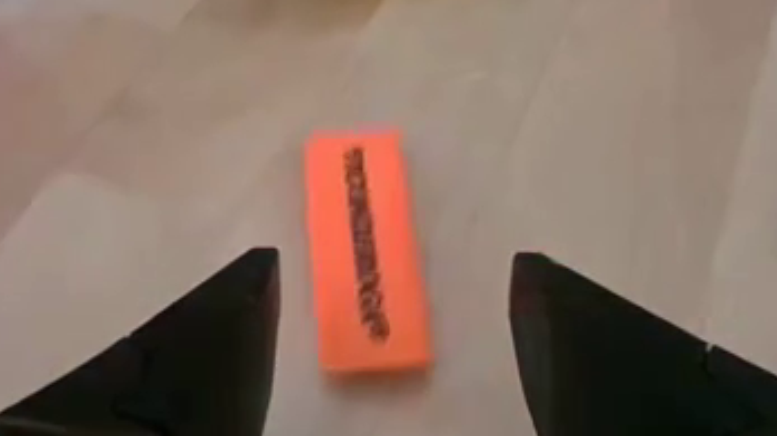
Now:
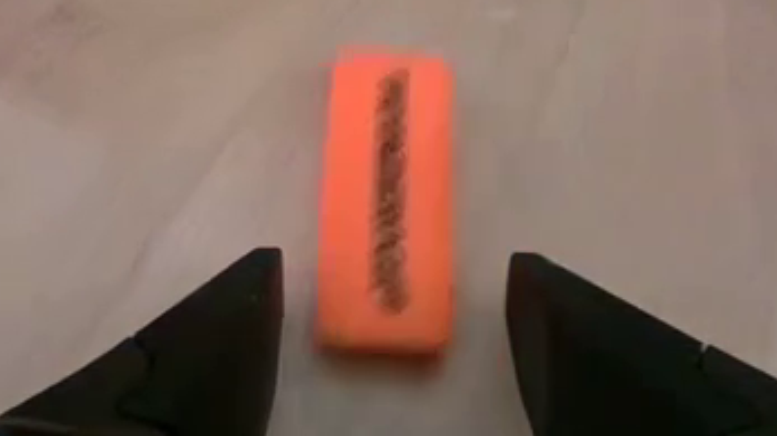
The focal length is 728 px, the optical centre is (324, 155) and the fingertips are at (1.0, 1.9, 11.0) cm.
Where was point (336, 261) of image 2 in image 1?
[329, 299]
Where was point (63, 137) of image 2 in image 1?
[120, 206]
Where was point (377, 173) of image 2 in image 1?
[354, 226]
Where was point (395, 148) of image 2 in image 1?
[365, 206]
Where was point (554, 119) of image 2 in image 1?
[519, 162]
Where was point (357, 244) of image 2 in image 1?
[345, 285]
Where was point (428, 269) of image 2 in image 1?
[406, 303]
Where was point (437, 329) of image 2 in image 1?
[415, 353]
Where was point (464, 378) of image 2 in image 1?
[445, 394]
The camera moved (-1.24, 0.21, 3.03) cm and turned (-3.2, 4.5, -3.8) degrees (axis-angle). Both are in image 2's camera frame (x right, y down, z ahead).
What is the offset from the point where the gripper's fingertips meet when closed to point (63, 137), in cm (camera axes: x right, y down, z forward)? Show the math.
Same point in image 1: (120, 206)
Lens distortion: small
Corrected for the turn = (120, 206) rotated by (3.2, -4.5, 3.8) degrees = (56, 150)
Shift in y = 150 - 137 = 13 px
Pixels from centre = 150 - 155 = -5 px
Depth = (focal length * move down - pixels from centre * move ahead) / shift = (728 * 0.21 - (-5) * 3.03) / 13 = (152.88 - (-15.15)) / 13 = 168.03 / 13 = 12.9 cm
Right of the camera = (x - centre x) * depth / focal length = (63 - 324) * 12.9 / 728 = -4.6 cm
Down from the camera = (y - centre y) * depth / focal length = (137 - 155) * 12.9 / 728 = -0.3 cm
Offset = (right, down, depth) - fingertips = (-4.6, -0.3, 12.9) - (1.0, 1.9, 11.0) = (-5.6, -2.2, 1.9) cm
Would closing now pinch that exact spot? no
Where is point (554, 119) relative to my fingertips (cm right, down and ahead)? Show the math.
Same point in image 1: (519, 162)
Lens distortion: small
Corrected for the turn = (519, 162) rotated by (3.2, -4.5, 3.8) degrees = (459, 132)
Shift in x = 459 - 554 = -95 px
Pixels from centre = 459 - 324 = 135 px
Depth = (focal length * move right - pixels from centre * move ahead) / shift = (728 * (-1.24) - 135 * 3.03) / (-95) = (-902.72 - 409.05) / (-95) = -1311.77 / (-95) = 13.8 cm
Right of the camera = (x - centre x) * depth / focal length = (554 - 324) * 13.8 / 728 = 4.4 cm
Down from the camera = (y - centre y) * depth / focal length = (119 - 155) * 13.8 / 728 = -0.7 cm
Offset = (right, down, depth) - fingertips = (4.4, -0.7, 13.8) - (1.0, 1.9, 11.0) = (3.4, -2.6, 2.8) cm
Would closing now pinch that exact spot? no
